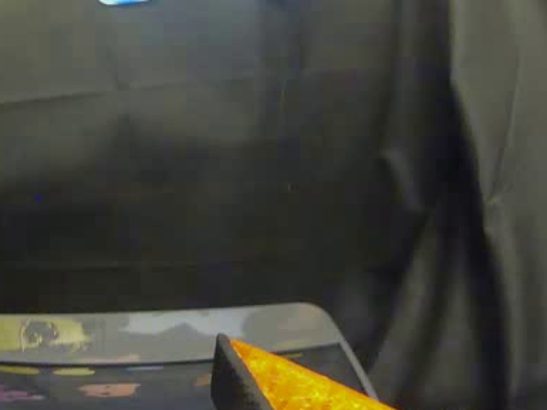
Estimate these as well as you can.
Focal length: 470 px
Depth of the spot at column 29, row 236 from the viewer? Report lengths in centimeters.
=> 80.6cm.
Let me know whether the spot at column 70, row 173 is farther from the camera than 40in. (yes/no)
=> no
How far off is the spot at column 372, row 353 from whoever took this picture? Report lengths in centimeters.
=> About 118.3cm.
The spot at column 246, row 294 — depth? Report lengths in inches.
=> Roughly 39.6in.
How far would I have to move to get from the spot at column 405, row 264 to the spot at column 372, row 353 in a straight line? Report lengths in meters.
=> Just about 0.293m.
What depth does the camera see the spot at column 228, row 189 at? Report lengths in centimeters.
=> Maybe 89.7cm.
